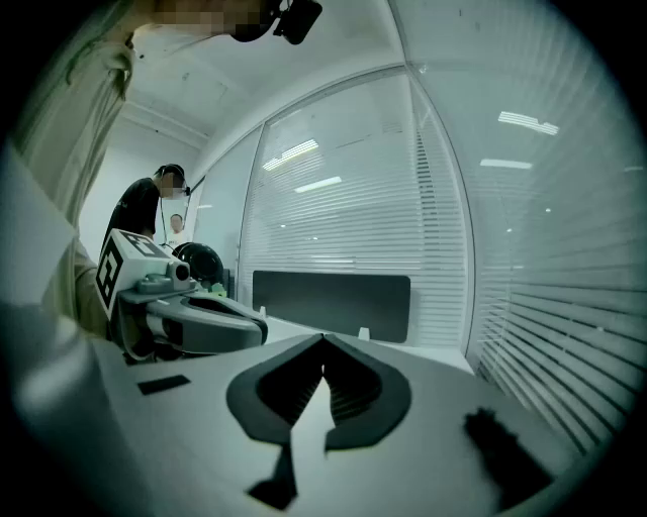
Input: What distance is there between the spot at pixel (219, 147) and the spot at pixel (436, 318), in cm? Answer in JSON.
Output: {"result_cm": 241.2}
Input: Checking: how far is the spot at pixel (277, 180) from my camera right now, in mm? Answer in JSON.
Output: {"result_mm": 853}
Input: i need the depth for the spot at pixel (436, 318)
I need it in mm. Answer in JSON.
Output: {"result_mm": 440}
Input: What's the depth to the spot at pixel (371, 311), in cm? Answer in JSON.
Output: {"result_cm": 51.3}
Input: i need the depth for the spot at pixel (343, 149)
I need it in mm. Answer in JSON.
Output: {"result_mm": 647}
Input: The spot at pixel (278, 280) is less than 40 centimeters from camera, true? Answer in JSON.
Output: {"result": false}
